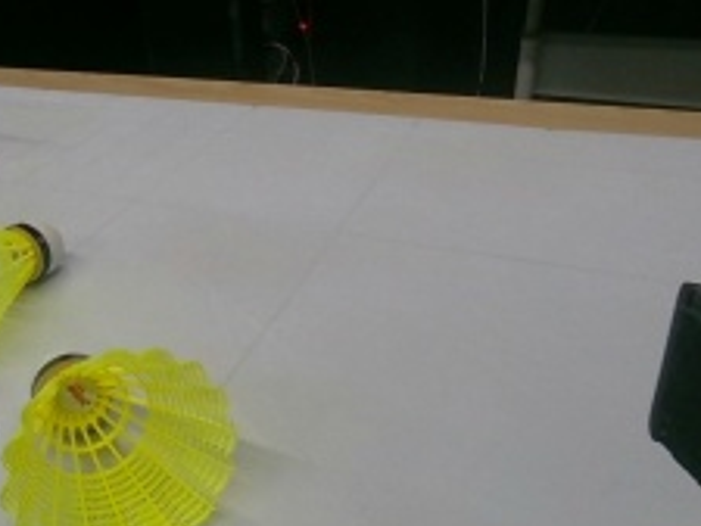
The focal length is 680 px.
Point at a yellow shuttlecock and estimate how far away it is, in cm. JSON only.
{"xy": [119, 449], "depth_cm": 21.4}
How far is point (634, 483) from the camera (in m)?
0.195
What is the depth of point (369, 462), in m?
0.210
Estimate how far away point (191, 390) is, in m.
0.192
